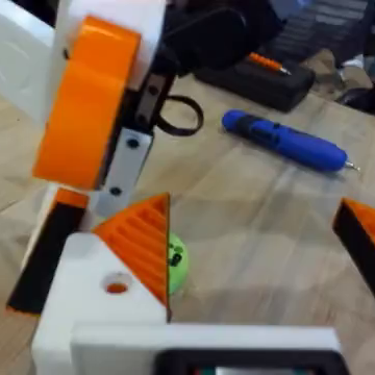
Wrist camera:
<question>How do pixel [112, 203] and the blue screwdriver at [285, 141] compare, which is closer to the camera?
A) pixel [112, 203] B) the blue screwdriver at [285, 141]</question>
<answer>A</answer>
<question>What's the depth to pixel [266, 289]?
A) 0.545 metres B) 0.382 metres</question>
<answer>B</answer>
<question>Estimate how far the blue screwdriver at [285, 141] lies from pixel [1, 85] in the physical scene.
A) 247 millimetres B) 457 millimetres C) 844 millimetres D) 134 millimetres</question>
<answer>B</answer>
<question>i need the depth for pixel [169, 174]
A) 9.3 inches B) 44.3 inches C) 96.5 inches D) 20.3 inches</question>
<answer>D</answer>
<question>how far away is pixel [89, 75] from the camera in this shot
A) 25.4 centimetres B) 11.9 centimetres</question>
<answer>B</answer>
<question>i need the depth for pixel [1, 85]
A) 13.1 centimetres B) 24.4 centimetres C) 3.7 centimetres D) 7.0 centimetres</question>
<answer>B</answer>
